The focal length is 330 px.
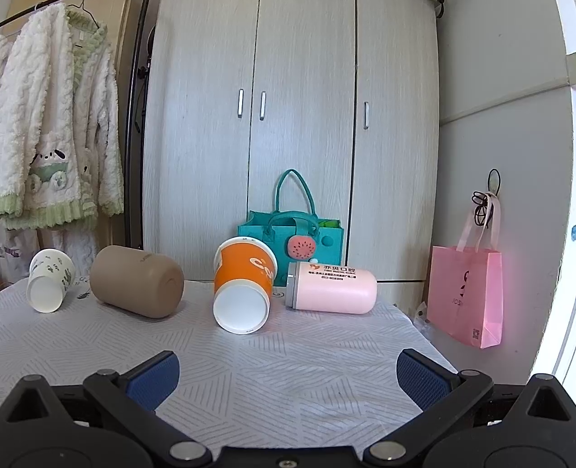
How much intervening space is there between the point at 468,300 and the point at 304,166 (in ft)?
2.129

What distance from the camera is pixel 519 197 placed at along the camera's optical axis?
2.408ft

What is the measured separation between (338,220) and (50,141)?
0.899m

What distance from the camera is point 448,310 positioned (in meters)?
0.924

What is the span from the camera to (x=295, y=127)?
1064 mm

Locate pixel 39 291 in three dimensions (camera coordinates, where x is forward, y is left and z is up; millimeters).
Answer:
(327, 304, -60)

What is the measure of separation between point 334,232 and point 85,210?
0.668 meters

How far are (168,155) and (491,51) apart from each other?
107.7 centimetres

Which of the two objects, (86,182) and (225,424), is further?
(86,182)

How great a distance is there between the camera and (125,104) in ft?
3.567

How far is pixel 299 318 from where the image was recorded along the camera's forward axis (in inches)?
15.53

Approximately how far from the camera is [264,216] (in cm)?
102.1

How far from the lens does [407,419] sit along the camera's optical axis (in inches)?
8.25

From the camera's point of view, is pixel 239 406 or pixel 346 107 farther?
pixel 346 107

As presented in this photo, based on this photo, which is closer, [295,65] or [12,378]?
[12,378]

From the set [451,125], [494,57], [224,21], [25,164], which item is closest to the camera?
[25,164]

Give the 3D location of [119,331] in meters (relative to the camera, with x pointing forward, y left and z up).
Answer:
(0.314, 0.179, -0.098)

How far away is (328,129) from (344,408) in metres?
0.984

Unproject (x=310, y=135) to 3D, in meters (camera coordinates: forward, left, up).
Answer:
(1.076, -0.073, 0.325)

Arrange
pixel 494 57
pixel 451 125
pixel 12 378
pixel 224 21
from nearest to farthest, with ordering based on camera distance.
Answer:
pixel 12 378, pixel 494 57, pixel 224 21, pixel 451 125

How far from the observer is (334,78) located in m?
1.058

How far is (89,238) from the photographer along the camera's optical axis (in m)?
0.997

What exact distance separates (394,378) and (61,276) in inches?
15.70
